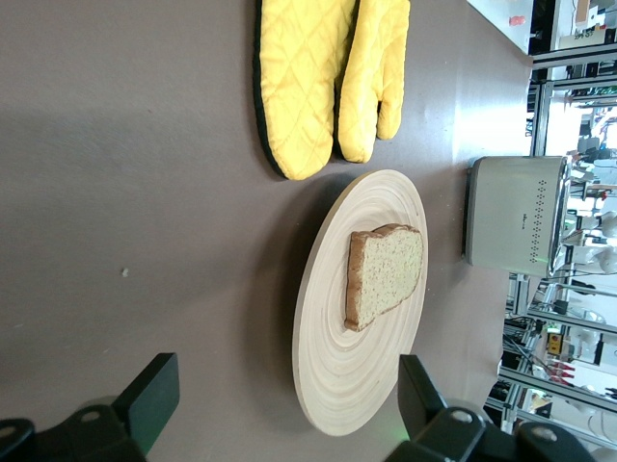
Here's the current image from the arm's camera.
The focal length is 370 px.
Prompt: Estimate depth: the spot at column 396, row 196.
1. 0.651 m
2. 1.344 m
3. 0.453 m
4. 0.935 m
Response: 3

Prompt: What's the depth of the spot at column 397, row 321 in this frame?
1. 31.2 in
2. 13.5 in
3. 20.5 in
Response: 3

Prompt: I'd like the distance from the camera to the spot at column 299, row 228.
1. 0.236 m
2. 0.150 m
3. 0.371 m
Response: 3

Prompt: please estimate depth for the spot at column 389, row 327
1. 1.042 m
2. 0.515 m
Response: 2

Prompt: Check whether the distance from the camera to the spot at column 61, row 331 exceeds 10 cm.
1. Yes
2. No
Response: 1

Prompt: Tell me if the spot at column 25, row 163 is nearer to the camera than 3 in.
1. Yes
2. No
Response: 2

